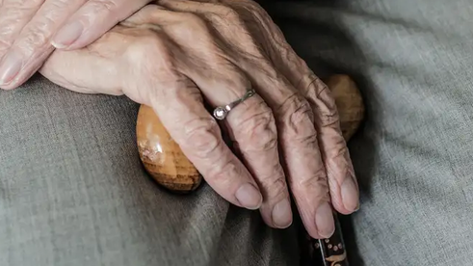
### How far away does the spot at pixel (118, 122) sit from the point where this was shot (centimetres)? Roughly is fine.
Its depth is about 48 centimetres.

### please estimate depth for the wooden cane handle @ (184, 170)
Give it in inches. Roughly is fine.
It's about 18 inches away.

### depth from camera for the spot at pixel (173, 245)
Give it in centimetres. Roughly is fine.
About 44 centimetres.

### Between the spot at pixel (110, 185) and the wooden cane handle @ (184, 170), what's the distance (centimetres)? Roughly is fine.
~4 centimetres

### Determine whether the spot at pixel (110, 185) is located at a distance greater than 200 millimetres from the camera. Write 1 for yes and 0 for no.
1

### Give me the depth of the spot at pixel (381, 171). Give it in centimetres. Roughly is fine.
Depth: 52 centimetres.

